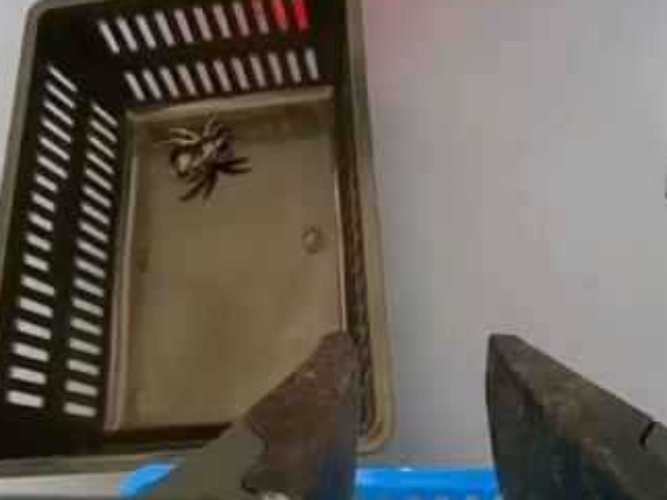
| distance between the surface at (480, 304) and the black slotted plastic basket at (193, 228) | 0.107 metres |
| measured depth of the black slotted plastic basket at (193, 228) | 0.248 metres |
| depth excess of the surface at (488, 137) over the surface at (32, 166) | 0.036 metres |
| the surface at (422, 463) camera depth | 0.209 metres |
